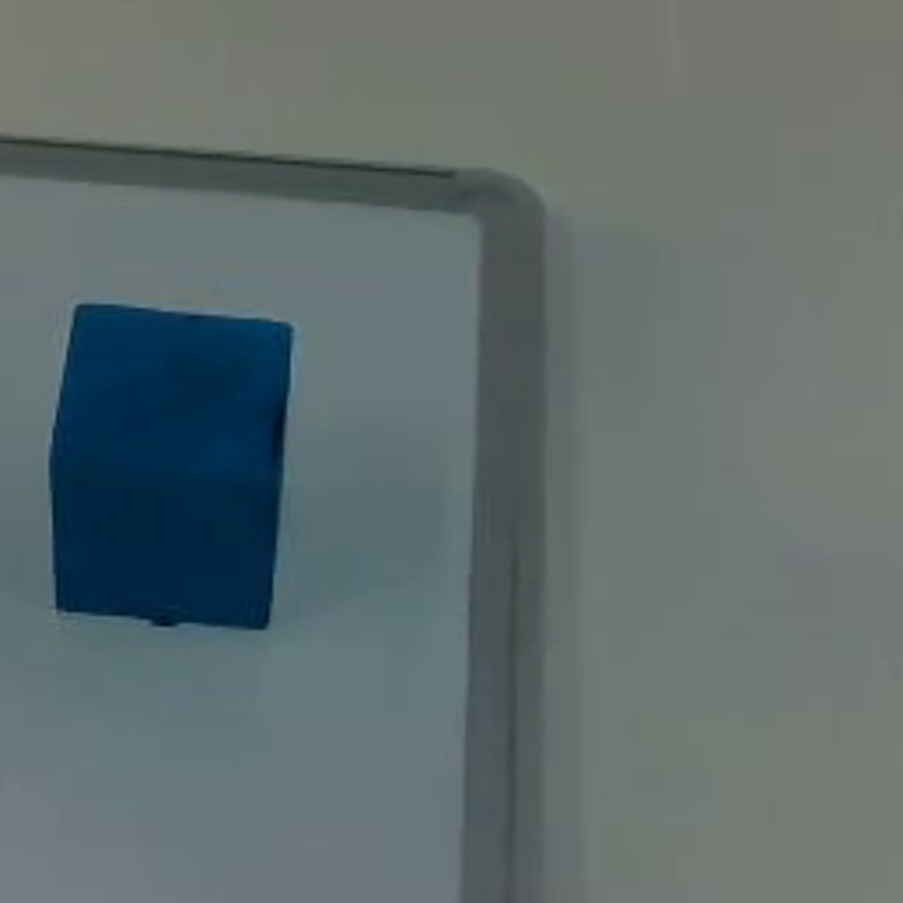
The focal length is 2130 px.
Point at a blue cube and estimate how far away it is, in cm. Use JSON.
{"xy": [169, 463], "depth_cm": 44.2}
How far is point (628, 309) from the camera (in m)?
0.558
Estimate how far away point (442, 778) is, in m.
0.454
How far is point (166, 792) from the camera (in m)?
0.449
